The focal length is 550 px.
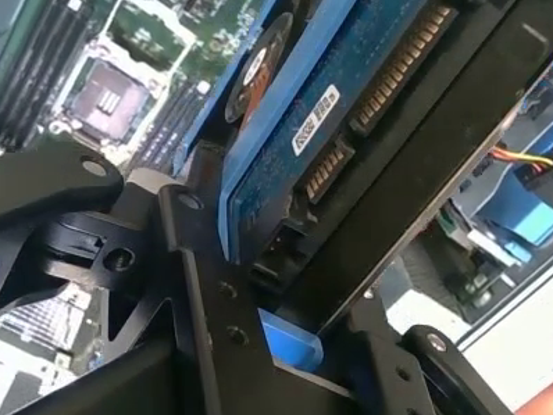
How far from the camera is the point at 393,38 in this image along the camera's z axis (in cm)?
10.0

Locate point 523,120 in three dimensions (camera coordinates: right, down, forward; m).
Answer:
(0.161, -0.057, 0.373)

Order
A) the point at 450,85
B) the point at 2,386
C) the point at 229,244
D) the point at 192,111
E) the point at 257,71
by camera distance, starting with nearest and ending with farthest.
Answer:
the point at 450,85
the point at 229,244
the point at 257,71
the point at 192,111
the point at 2,386

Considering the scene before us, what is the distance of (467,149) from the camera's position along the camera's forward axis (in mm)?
98

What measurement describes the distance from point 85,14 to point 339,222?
1.305 ft

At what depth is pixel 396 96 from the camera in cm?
9.9

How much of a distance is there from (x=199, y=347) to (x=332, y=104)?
0.06m

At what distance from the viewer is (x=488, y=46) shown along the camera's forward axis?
0.302 ft

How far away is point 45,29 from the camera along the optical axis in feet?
1.43

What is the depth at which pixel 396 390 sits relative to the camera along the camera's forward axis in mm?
92

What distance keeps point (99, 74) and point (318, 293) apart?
39.9 cm

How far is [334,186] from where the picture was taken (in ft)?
0.35

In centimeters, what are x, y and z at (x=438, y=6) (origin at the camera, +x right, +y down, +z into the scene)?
(2.7, -3.4, 9.4)

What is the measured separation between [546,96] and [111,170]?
0.34 metres

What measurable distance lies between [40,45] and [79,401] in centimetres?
43.9

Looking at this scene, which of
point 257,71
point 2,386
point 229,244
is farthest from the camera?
point 2,386

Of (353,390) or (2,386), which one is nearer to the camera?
(353,390)

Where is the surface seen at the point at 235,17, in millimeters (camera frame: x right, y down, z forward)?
(-34, -154, 446)

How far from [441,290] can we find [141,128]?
0.929ft

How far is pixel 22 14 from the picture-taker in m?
0.43

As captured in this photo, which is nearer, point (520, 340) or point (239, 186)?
point (239, 186)

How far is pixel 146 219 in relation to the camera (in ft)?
0.36

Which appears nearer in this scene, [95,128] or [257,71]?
[257,71]
